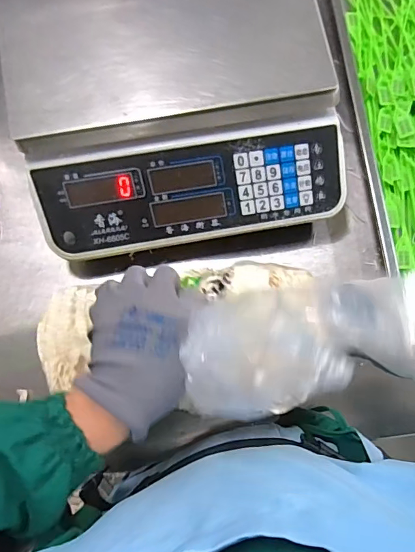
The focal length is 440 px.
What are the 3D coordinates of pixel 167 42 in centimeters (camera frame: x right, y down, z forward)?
(-3.3, -23.5, 50.7)

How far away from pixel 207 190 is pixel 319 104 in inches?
5.92

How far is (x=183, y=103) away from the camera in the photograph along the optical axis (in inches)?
19.26

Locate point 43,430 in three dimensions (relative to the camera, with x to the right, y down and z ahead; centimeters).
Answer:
(-10.5, 10.5, 29.5)

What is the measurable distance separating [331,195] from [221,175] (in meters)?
0.13

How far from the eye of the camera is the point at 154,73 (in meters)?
0.50

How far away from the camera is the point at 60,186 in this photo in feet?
1.68

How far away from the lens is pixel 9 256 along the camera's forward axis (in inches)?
23.48

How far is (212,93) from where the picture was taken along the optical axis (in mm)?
490

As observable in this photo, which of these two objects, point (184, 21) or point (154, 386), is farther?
point (184, 21)

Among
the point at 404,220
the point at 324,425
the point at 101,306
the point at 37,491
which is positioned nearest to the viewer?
the point at 37,491

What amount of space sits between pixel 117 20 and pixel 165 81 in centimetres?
8.4

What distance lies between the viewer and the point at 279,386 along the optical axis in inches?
14.72

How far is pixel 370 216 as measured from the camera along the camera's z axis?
1.832ft

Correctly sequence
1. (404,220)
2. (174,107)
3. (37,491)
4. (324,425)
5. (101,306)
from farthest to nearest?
1. (404,220)
2. (174,107)
3. (324,425)
4. (101,306)
5. (37,491)

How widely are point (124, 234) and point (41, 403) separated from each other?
252 millimetres

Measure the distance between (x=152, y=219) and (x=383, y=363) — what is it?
304 millimetres

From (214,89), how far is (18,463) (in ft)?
1.29

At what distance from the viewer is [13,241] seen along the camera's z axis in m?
0.60

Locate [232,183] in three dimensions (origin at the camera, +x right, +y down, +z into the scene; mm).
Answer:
(33, -97, 510)

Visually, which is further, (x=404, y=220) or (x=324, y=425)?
(x=404, y=220)

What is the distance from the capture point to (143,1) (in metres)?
0.52

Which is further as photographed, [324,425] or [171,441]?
[171,441]
